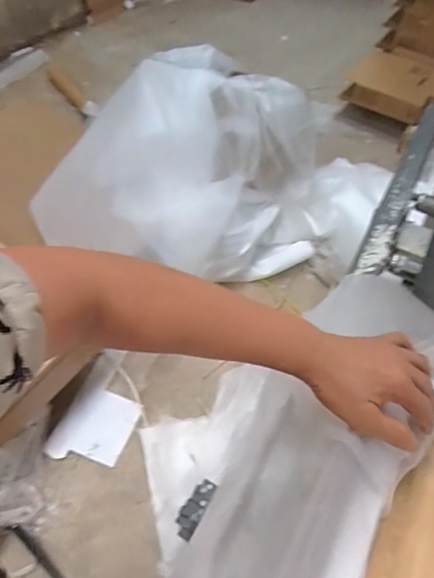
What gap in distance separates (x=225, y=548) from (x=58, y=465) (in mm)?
992

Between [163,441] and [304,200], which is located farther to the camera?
[304,200]

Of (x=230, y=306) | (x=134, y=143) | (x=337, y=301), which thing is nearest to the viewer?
(x=230, y=306)

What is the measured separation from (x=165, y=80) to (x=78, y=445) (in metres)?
1.233

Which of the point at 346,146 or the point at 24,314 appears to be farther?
the point at 346,146

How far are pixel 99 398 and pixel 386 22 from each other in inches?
91.63

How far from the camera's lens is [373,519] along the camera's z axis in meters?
0.350

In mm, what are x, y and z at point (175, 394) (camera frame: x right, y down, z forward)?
(-141, 360, 1448)

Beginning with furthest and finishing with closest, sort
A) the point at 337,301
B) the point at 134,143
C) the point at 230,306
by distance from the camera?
the point at 134,143 → the point at 337,301 → the point at 230,306

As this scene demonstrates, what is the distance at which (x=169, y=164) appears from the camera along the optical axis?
5.062ft

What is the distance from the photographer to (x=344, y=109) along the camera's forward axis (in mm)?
2218

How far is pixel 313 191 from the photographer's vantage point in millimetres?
1702

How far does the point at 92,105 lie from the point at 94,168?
1.063 metres

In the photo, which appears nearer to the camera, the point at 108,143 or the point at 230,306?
the point at 230,306

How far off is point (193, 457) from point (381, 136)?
73.81 inches

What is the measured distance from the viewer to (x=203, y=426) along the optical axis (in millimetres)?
1259

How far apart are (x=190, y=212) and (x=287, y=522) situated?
4.171 ft

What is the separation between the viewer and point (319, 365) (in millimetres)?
345

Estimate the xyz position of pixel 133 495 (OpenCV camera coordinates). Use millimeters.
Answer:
(-240, 598, 1246)

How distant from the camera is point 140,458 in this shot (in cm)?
130.3

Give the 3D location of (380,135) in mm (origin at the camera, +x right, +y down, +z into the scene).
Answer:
(899, -847, 2167)

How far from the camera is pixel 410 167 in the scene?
823 millimetres

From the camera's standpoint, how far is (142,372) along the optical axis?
1.461 m
